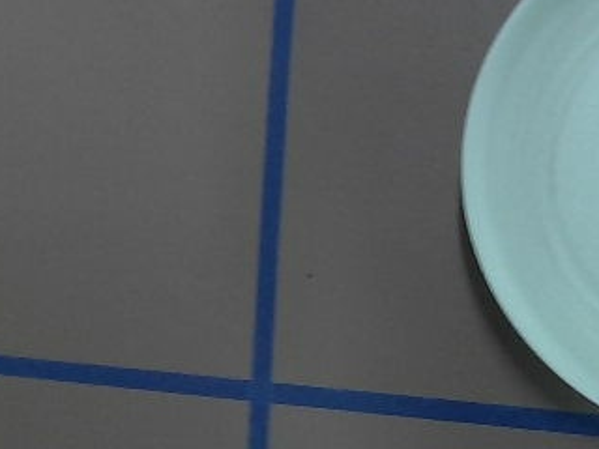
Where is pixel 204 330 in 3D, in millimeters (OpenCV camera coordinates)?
(-46, 52, 434)

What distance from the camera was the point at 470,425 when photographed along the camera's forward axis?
0.399 metres

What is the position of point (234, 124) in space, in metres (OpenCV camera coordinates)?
(-0.031, -0.049, 0.430)

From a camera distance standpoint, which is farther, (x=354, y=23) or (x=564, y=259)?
(x=354, y=23)

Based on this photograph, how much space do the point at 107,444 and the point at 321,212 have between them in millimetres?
160

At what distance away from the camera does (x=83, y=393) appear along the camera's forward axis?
0.452 m

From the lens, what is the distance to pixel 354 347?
0.414 metres

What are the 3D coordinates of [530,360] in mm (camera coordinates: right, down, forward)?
(107, 63, 392)

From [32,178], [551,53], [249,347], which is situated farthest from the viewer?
[32,178]

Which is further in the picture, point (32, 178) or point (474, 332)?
point (32, 178)

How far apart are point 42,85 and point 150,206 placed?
0.087 metres

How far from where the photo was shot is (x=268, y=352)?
425mm

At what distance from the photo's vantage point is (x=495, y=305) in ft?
1.299

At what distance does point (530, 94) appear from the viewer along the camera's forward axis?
0.376 m

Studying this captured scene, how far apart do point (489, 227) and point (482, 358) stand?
0.219ft

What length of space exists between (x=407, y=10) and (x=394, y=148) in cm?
6.7

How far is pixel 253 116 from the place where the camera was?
0.428 meters

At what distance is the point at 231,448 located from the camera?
431mm

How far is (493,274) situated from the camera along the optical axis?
36.5 cm

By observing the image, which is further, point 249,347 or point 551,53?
point 249,347

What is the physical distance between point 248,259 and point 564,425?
16.9 centimetres

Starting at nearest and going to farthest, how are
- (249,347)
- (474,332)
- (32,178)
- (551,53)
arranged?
(551,53) → (474,332) → (249,347) → (32,178)

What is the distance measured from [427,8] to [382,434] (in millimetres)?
204
